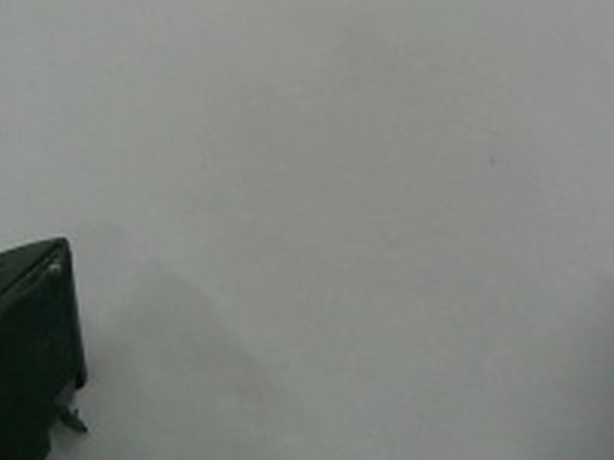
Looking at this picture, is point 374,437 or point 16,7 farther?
point 16,7

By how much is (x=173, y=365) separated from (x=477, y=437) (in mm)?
46

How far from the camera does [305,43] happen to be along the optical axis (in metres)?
0.126

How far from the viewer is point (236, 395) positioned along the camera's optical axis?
9.6cm

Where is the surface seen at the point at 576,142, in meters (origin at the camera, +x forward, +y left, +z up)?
(0.115, -0.048, 0.016)

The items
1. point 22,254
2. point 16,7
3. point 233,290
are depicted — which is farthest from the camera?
point 16,7

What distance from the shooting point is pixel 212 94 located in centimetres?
12.1

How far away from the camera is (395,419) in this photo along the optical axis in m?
0.094

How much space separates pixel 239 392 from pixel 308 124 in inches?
1.92

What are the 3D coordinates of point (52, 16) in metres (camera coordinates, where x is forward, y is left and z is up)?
(0.130, 0.050, 0.042)

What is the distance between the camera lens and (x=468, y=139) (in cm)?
11.5

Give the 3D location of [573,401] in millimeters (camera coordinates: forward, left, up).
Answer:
(94, -39, -25)

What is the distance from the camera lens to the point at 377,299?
0.335ft

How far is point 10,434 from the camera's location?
70 millimetres

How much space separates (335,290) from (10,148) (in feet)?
0.206

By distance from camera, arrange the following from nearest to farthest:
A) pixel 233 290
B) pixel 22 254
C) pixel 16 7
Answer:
pixel 22 254 < pixel 233 290 < pixel 16 7

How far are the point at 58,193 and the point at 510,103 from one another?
8.1 centimetres

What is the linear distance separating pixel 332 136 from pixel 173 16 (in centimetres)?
4.2

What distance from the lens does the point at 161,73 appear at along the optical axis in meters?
0.123

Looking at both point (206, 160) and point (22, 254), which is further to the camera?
point (206, 160)

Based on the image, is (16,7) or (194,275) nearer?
(194,275)

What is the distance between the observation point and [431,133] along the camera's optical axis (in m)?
0.116
